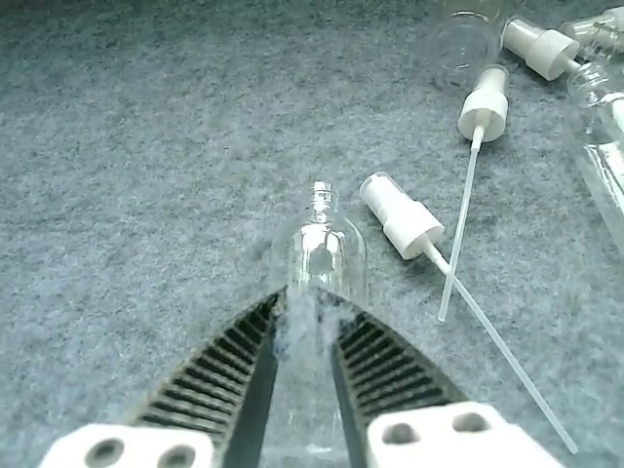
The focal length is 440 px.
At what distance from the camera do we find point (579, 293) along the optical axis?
19.0 centimetres

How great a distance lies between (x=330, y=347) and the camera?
0.116 metres

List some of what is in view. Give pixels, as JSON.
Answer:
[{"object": "uncapped clear bottle", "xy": [319, 245]}]

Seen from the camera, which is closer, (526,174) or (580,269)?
(580,269)

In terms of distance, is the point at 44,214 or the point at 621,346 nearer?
the point at 621,346

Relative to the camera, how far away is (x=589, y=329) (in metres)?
0.183

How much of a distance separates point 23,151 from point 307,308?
228 millimetres

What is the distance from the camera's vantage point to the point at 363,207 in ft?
0.722

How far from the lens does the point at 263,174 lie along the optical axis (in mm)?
235

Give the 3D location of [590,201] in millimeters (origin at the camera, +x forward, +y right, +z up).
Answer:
(211, 132, 16)

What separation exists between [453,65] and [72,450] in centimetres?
25.7

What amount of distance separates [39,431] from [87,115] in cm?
17.8

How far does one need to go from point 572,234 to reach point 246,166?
0.537 ft

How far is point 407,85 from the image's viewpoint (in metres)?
0.257

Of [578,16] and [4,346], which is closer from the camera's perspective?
[4,346]

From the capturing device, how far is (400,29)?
0.922 ft

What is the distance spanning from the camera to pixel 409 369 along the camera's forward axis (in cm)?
9.9

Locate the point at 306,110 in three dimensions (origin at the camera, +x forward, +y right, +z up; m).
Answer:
(0.254, -0.003, 0.072)
